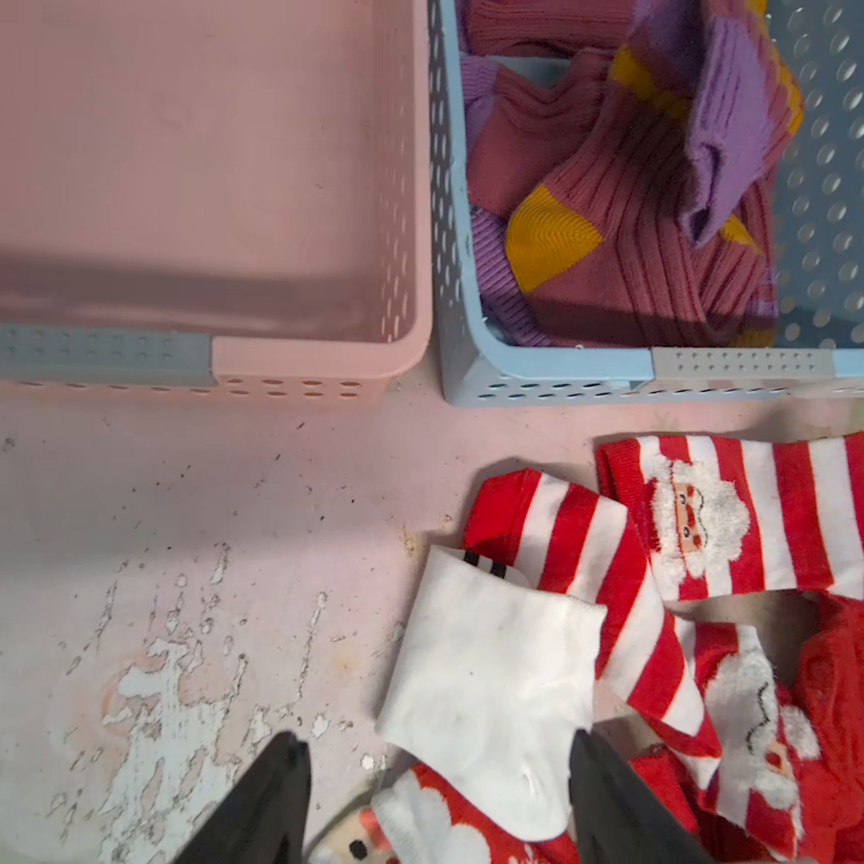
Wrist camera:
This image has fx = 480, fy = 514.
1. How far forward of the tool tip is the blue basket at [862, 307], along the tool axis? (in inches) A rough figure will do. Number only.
7
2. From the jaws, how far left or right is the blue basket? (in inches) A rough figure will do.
right 8
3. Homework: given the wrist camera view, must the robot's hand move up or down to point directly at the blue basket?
up
